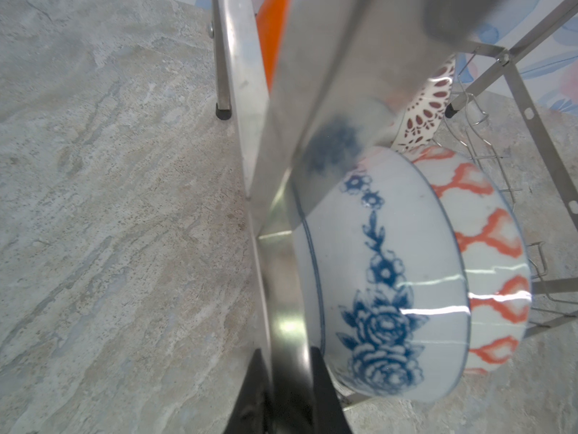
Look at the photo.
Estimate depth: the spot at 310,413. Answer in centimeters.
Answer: It's 6.2 cm away.
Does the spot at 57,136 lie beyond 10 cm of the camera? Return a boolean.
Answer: True
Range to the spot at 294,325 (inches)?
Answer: That's 2.6 in.
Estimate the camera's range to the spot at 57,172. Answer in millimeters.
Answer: That's 196 mm.
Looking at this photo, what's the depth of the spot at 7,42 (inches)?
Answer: The depth is 8.5 in.
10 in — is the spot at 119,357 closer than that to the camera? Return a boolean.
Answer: True
